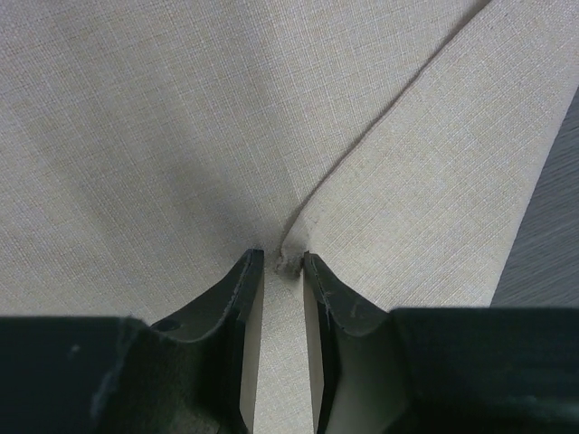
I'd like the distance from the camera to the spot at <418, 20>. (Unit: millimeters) 137 millimeters
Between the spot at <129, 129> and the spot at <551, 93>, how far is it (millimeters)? 185 millimeters
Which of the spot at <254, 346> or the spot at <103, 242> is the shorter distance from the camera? The spot at <254, 346>
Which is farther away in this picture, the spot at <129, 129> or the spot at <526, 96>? The spot at <526, 96>
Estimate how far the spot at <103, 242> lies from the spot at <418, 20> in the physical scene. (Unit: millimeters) 149 millimeters
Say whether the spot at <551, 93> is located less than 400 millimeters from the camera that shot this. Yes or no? Yes
